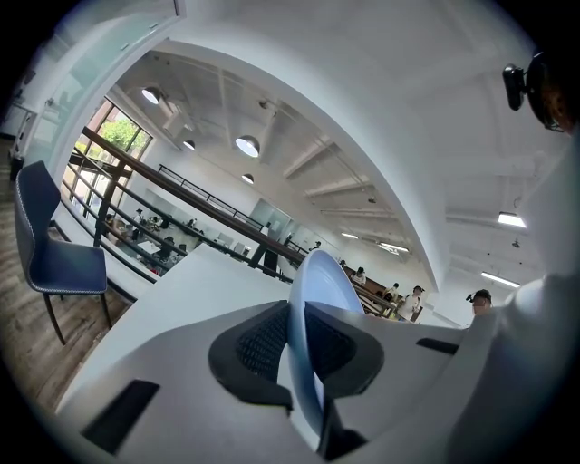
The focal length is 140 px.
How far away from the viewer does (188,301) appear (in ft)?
1.133

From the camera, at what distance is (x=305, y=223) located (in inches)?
286.94

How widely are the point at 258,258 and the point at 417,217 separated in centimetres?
260.0

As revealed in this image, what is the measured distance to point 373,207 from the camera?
184.60 inches

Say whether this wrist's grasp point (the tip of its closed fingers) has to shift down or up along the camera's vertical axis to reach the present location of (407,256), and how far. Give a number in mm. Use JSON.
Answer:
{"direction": "down", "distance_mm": 963}

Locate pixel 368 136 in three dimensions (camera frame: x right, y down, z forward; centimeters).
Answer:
(91.8, -113.6, 126.8)

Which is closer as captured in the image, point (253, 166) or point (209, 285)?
point (209, 285)

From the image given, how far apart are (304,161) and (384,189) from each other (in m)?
3.845

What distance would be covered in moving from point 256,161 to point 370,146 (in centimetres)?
590.8

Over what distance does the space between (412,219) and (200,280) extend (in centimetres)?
270.6

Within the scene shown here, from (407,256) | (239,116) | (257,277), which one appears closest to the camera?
(257,277)

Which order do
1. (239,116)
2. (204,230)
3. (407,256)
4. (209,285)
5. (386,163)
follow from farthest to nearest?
1. (204,230)
2. (407,256)
3. (239,116)
4. (386,163)
5. (209,285)

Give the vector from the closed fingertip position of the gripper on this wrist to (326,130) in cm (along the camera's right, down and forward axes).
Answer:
(39.4, -116.4, 113.8)

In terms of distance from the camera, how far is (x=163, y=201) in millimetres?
5323

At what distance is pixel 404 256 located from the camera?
4964 mm

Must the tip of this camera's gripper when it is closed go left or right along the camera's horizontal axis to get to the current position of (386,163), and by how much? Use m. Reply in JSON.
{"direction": "right", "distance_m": 1.219}

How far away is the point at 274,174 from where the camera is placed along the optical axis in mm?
6420

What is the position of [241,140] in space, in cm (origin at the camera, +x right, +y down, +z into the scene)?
(-94.3, -183.6, 232.4)

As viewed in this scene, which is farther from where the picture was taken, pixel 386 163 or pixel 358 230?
pixel 358 230

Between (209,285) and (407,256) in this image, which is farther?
(407,256)

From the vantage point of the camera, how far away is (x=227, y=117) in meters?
3.751

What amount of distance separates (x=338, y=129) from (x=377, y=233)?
19.155ft

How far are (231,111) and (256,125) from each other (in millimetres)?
996

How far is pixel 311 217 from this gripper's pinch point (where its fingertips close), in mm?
7370

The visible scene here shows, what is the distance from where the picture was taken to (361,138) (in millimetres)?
1224

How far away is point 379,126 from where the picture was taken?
52.59 inches

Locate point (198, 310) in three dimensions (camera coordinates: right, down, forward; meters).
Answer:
(-0.277, 0.233, 0.339)
